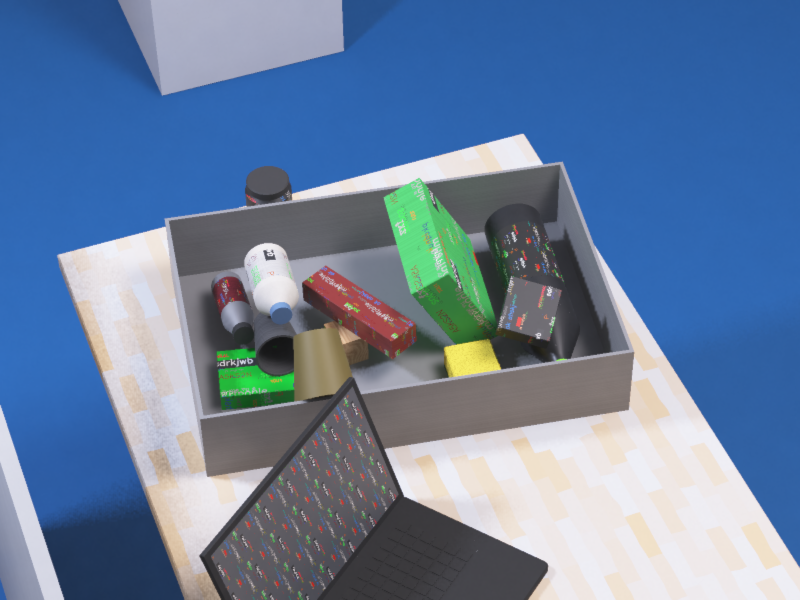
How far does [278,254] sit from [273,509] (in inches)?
19.70

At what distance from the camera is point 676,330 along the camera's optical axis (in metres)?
4.00

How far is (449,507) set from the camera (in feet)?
9.56

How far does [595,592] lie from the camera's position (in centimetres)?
281.0

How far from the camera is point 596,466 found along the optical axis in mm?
2961

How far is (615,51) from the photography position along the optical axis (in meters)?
4.59

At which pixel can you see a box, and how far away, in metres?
(359,312), 3.051 metres

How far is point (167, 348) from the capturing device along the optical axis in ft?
10.27

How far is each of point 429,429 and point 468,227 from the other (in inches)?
16.52

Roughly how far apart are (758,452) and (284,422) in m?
1.19

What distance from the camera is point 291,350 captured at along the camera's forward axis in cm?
306.6

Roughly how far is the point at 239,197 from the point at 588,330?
4.294 ft

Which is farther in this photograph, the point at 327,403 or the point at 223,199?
the point at 223,199

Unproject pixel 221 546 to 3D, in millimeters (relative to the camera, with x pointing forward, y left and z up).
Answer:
(2623, 218, -301)

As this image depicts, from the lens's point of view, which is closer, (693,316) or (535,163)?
(535,163)

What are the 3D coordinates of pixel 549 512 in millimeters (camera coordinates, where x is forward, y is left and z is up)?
(2905, -202, -287)

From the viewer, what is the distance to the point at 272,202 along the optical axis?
320.4 cm

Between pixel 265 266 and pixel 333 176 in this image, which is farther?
pixel 333 176
